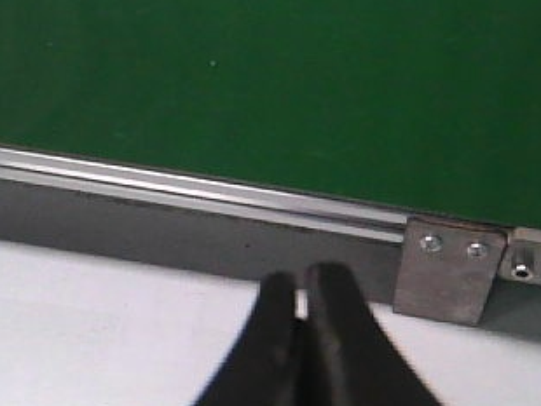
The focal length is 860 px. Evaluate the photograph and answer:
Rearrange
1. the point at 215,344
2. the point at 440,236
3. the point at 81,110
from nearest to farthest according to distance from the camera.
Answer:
the point at 440,236, the point at 81,110, the point at 215,344

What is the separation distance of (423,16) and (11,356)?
20.7 cm

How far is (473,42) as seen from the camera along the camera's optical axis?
329 millimetres

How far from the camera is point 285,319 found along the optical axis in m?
0.098

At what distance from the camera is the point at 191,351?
1.121 feet

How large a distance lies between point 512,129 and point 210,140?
0.357 ft

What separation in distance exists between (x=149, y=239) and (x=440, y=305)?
11.8 centimetres

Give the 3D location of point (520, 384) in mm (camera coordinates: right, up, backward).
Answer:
(94, -67, -331)

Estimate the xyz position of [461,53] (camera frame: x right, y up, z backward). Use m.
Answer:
(0.074, 0.058, -0.327)

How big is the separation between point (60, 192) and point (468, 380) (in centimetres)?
16.8

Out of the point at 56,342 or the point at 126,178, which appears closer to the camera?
the point at 126,178

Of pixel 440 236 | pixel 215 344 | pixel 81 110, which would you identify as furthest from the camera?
pixel 215 344

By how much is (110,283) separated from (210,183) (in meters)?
0.082

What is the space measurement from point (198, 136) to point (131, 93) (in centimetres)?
3.2

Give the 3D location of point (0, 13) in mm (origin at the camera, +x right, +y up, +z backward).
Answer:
(-107, 75, -339)

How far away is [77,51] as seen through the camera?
32.9 centimetres

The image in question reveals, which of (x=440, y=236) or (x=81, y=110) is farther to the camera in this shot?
(x=81, y=110)

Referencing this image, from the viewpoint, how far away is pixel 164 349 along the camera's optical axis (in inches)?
13.47

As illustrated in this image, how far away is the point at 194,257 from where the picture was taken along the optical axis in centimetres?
35.4

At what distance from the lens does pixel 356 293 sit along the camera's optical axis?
103 mm

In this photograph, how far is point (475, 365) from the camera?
33.5 centimetres

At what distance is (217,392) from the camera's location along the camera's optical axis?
0.278 feet
